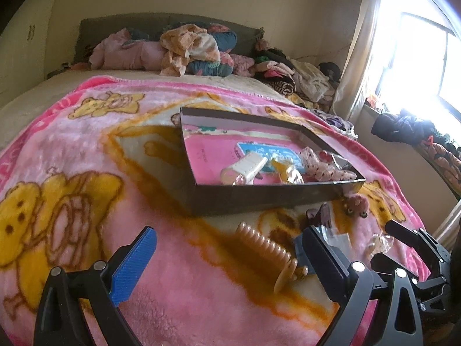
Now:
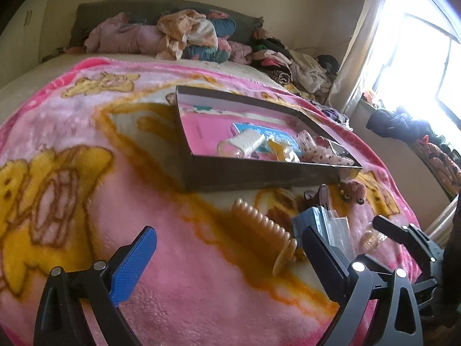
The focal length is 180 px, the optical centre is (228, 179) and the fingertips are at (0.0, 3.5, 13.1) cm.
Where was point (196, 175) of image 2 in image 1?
[201, 202]
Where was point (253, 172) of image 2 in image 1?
[256, 195]
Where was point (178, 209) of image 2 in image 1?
[185, 234]
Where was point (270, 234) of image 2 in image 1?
[272, 255]
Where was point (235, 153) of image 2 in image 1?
[238, 178]
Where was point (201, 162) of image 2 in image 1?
[205, 190]
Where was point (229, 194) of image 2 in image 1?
[233, 217]
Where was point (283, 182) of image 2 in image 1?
[285, 202]
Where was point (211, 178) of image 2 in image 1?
[215, 203]
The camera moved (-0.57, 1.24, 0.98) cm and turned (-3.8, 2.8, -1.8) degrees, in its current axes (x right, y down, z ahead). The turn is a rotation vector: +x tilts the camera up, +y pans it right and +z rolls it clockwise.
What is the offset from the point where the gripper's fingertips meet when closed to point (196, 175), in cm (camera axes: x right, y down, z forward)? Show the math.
In image 1: (201, 202)
Lens distortion: small
Corrected for the turn = (201, 202) rotated by (3.8, -2.8, 1.8) degrees = (192, 189)
Shift in y = 189 - 175 = 14 px
Pixels from centre = 189 - 179 = 10 px
Depth = (focal length × move down - pixels from centre × move ahead) / shift = (180 × 1.24 - 10 × 0.98) / 14 = (223.2 - 9.8) / 14 = 213.4 / 14 = 15.2 cm
Right of the camera = (x - centre x) × depth / focal length = (196 - 228) × 15.2 / 180 = -2.7 cm
Down from the camera = (y - centre y) × depth / focal length = (175 - 179) × 15.2 / 180 = -0.3 cm
Offset = (right, down, depth) - fingertips = (-2.7, -0.3, 15.2) - (0.0, 3.5, 13.1) = (-2.7, -3.8, 2.1) cm
Between the fingers? no
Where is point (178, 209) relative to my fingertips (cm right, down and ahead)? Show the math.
In image 1: (185, 234)
Lens distortion: too large to triangulate
Depth ≈ 14.6 cm
Right of the camera ≈ -4.2 cm
Down from the camera ≈ 2.6 cm
Offset = (right, down, depth) - fingertips = (-4.2, 2.6, 14.6) - (0.0, 3.5, 13.1) = (-4.2, -0.9, 1.5) cm
Between the fingers? no
